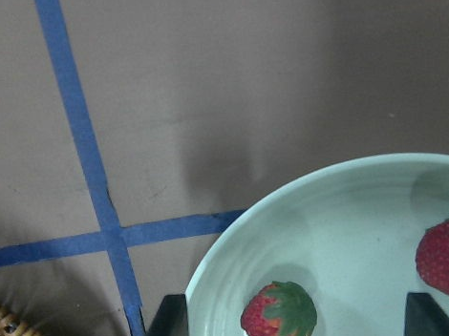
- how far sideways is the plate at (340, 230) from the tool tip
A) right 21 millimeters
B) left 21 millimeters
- A
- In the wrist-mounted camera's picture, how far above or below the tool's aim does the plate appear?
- up 18 millimeters
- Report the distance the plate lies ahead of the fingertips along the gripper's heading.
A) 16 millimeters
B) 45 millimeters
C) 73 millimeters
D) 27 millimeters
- B
